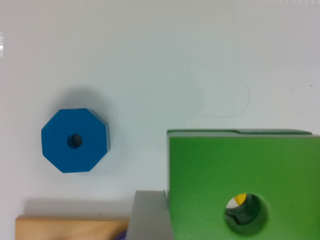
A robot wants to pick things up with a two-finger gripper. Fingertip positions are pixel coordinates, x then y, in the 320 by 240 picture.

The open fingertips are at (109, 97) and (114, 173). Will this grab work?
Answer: No

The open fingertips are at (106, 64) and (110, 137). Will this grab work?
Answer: No

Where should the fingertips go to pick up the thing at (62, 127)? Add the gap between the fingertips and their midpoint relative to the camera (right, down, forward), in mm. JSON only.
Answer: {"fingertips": [[65, 102], [91, 175]], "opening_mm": 90, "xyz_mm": [-96, 23, 358]}

